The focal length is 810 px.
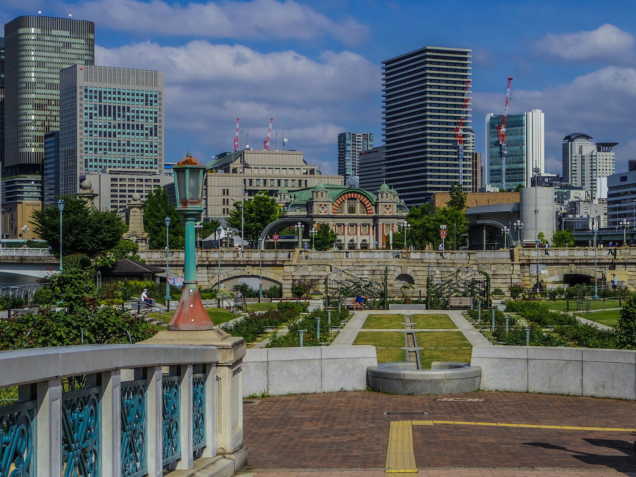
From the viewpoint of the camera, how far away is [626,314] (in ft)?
70.1

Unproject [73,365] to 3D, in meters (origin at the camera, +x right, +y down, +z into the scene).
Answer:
(-1.65, 0.86, 5.63)

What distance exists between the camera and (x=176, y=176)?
35.5ft

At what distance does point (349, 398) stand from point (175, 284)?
33.6 metres

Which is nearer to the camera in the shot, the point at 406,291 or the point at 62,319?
the point at 62,319

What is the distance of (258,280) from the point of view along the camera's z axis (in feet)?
257

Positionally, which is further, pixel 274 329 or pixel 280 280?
pixel 280 280

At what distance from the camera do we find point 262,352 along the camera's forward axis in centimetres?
1886

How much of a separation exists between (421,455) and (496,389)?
8084mm

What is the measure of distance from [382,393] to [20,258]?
2762 inches

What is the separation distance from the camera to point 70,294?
17408mm

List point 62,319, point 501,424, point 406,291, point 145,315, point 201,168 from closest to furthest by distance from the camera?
point 201,168, point 501,424, point 62,319, point 145,315, point 406,291

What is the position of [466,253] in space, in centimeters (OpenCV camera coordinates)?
(1382, 144, 7498)

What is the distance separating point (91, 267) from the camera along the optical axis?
27324 mm

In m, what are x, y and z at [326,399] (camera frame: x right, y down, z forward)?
(0.20, 3.52, 17.85)

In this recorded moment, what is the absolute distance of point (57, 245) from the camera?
80.3 metres

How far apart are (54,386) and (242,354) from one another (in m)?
5.06

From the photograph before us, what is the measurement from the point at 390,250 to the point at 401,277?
281cm

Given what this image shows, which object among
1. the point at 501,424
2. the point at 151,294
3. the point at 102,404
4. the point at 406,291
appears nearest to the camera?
the point at 102,404

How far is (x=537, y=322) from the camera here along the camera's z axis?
3306 centimetres

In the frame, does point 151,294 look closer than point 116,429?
No

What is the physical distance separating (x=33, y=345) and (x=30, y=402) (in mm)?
11873

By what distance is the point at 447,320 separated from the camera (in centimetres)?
3595
